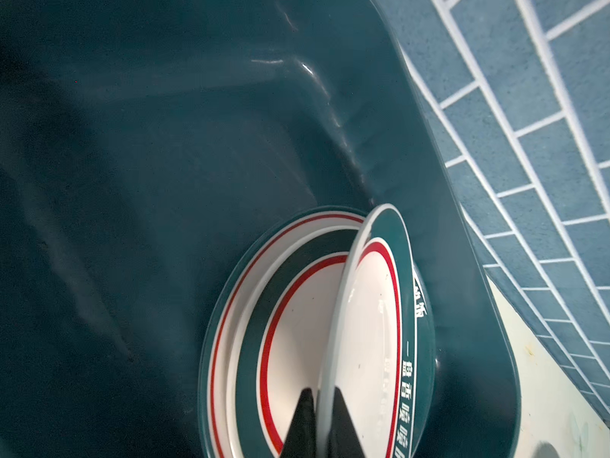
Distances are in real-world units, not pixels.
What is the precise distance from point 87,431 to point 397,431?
7.42 inches

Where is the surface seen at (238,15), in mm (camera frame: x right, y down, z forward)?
(-40, -121, 170)

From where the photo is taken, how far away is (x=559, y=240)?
289 millimetres

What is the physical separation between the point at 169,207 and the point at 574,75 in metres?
0.301

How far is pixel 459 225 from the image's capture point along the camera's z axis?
7.73 inches

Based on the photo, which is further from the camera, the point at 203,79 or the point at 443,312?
the point at 443,312

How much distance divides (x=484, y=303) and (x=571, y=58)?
0.180 m

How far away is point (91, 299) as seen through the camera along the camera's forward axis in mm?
132

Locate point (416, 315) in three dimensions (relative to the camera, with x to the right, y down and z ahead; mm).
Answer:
(100, 72, 219)

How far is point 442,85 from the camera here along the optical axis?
240 millimetres

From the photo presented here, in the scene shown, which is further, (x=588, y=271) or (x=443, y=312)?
(x=588, y=271)

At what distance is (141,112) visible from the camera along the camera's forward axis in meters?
0.161

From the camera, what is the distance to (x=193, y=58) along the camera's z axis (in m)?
0.175

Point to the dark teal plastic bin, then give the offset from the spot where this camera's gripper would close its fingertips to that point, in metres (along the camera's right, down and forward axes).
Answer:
(457,237), offset (0.120, -0.051, 0.111)

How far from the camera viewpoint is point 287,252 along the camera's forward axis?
5.82 inches

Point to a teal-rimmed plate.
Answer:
[371,317]

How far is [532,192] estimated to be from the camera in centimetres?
26.7

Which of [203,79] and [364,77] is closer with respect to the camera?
[203,79]

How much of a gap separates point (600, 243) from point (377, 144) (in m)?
0.285
